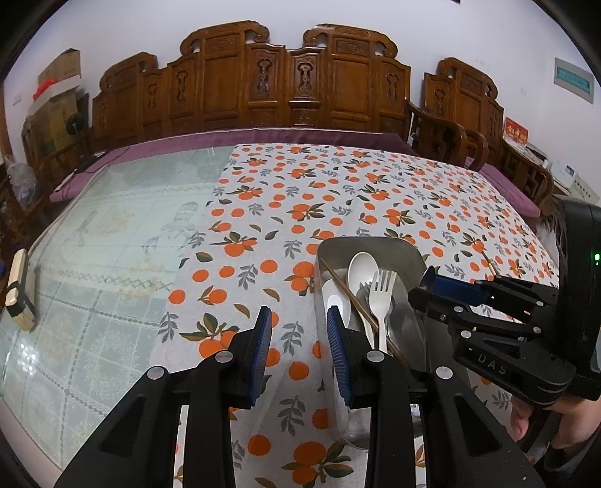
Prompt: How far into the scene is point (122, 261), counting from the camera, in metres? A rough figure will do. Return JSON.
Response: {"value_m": 0.29}

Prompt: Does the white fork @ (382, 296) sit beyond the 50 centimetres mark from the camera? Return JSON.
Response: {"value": false}

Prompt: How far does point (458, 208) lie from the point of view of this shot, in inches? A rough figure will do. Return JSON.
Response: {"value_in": 17}

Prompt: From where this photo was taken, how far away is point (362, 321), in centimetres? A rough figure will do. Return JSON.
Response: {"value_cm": 22}

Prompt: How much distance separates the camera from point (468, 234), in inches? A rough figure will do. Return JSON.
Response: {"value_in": 14}

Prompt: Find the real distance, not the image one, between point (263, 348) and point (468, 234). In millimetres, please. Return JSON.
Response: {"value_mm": 441}

